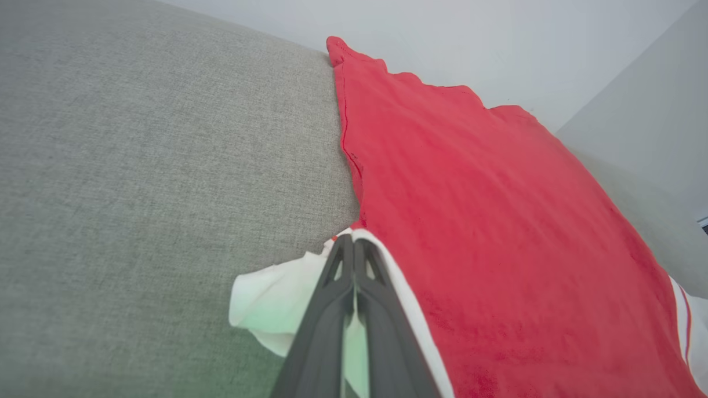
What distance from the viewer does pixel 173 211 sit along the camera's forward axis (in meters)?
0.150

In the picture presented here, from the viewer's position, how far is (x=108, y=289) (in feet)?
0.401

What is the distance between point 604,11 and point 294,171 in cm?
59.8

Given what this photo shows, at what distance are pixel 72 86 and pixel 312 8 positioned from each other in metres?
0.370

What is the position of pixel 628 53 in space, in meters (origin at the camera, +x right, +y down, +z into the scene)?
(0.517, -0.275, 0.494)

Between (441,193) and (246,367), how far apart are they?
16.8 centimetres

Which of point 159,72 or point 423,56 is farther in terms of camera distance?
point 423,56

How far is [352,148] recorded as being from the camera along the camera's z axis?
0.703 ft

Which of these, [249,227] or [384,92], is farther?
[384,92]

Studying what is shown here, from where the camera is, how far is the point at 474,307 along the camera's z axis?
17.2 cm

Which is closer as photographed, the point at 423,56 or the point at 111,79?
the point at 111,79

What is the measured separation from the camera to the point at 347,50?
327 mm

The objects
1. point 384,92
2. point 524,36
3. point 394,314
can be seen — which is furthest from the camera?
point 524,36

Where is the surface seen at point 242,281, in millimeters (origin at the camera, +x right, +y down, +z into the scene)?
(-53, 39, 135)

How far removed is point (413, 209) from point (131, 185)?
17.0 centimetres

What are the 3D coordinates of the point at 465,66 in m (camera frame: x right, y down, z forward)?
(0.212, -0.252, 0.527)

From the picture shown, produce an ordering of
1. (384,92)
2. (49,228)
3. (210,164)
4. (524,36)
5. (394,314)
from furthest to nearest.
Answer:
(524,36) → (384,92) → (210,164) → (49,228) → (394,314)

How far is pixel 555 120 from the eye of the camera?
63.3cm

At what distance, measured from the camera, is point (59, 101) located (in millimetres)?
169

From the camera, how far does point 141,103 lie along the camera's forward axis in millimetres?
185

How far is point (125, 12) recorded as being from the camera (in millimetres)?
250

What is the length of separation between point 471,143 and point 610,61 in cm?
48.8

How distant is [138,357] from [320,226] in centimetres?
10.1
